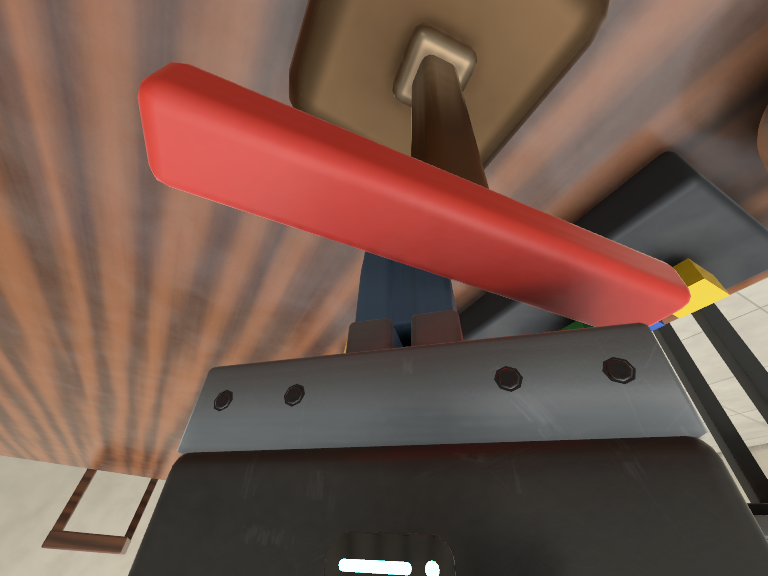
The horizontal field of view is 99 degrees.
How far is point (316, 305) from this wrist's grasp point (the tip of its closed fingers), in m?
0.244

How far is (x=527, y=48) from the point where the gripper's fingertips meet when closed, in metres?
0.097

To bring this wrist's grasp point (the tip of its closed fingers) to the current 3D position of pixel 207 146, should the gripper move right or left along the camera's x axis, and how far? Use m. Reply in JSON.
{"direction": "left", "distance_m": 0.041}

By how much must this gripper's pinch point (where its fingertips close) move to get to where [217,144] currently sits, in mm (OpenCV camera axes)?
(-39, -4, -76)

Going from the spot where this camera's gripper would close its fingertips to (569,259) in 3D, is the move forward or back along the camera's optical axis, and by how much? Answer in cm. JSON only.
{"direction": "back", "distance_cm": 6.1}

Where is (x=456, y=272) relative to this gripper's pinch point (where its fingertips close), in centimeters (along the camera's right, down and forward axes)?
(0.4, 1.6, -5.7)

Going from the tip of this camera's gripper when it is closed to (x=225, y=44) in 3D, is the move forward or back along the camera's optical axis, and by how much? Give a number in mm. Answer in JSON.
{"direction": "forward", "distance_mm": 52}

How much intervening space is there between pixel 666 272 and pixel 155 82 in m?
0.108

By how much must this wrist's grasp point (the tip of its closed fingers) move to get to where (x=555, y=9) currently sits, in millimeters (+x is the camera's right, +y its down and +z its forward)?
(56, -91, 1)

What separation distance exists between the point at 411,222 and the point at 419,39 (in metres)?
0.107

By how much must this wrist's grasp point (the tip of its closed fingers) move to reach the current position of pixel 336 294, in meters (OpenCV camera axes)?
(-0.061, 0.026, 0.210)

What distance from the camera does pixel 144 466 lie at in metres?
1.033

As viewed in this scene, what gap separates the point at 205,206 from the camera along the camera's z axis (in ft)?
0.870

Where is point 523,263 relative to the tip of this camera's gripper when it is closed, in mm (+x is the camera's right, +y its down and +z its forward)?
(18, 14, -60)

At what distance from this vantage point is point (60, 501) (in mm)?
2936

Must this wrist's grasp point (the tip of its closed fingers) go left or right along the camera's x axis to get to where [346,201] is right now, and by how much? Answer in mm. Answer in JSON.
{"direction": "left", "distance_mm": 19}

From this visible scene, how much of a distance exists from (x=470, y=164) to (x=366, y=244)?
1.31 inches

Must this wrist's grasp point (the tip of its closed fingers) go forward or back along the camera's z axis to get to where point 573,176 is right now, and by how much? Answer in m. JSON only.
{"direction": "forward", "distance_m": 0.098}

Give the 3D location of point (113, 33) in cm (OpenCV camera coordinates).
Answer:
(-14.9, -14.0, 18.1)

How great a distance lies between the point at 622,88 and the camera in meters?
0.186
